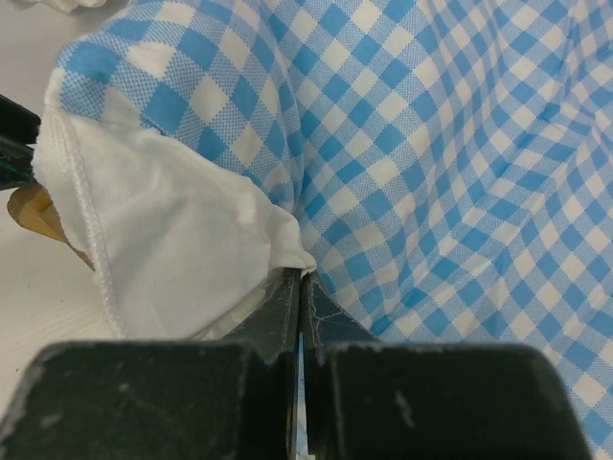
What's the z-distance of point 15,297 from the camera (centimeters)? 27.0 centimeters
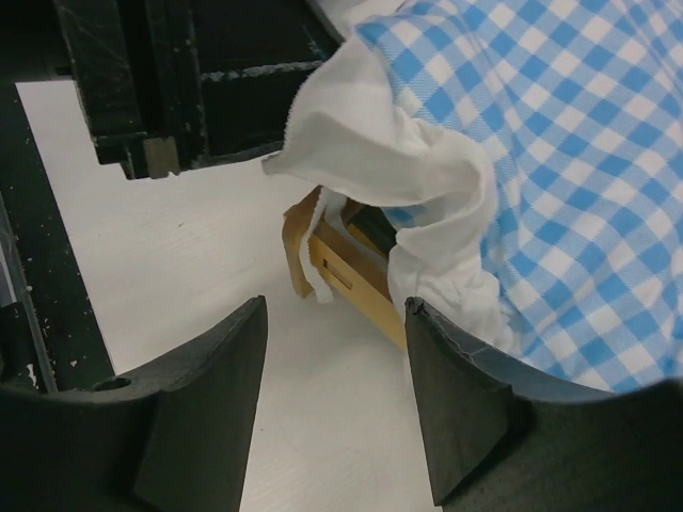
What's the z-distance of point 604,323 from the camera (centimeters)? 16.6 centimeters
